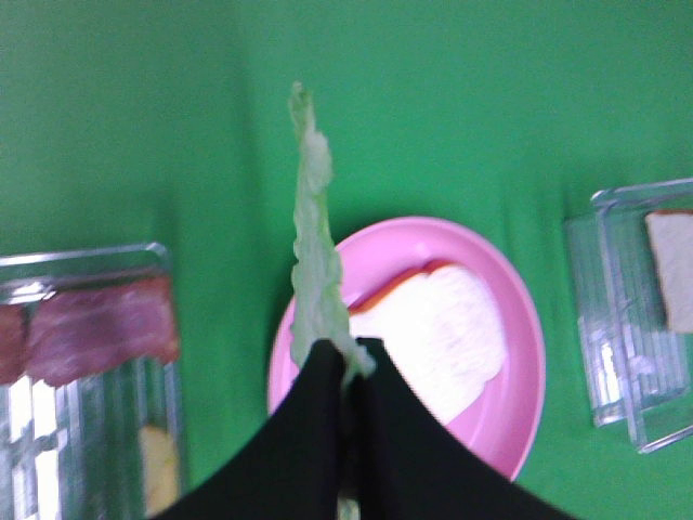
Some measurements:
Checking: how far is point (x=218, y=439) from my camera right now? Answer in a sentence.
It's roughly 33.5 centimeters from the lens.
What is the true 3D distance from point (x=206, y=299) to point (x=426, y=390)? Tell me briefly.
~15.9 centimeters
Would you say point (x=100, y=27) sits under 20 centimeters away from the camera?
No
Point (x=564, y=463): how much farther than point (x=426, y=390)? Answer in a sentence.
Point (x=564, y=463) is farther by 7.3 centimeters.
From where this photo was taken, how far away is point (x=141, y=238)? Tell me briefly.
Estimated at 32.8 centimeters.
